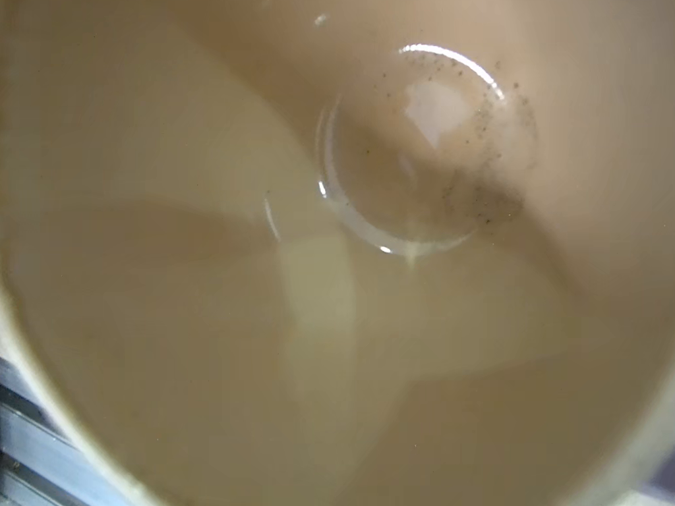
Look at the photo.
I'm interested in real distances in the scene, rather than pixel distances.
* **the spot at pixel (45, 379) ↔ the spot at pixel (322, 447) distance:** 4 centimetres
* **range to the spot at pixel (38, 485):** 22 centimetres
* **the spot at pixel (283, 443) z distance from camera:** 7 centimetres
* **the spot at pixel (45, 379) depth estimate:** 7 centimetres
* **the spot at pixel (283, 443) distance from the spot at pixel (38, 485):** 20 centimetres
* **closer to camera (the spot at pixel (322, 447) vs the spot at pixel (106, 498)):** the spot at pixel (322, 447)
